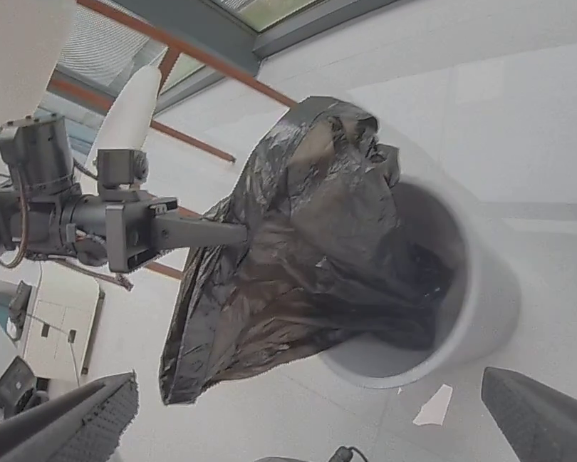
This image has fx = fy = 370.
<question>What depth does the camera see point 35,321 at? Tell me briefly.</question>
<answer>173.0 centimetres from the camera.</answer>
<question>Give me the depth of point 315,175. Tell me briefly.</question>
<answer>The depth is 24.3 centimetres.</answer>
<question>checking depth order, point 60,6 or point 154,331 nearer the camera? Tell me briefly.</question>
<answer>Point 60,6 is nearer.</answer>
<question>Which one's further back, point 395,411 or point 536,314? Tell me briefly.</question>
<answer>That's point 395,411.</answer>
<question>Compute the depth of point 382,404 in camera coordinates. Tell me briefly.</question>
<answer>About 58.7 centimetres.</answer>
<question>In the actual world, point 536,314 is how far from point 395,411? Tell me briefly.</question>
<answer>Around 27.2 centimetres, point to point.</answer>
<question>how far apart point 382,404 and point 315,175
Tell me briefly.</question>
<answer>Estimated: 49.6 centimetres.</answer>
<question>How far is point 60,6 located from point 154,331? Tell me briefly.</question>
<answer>Just about 114.2 centimetres.</answer>
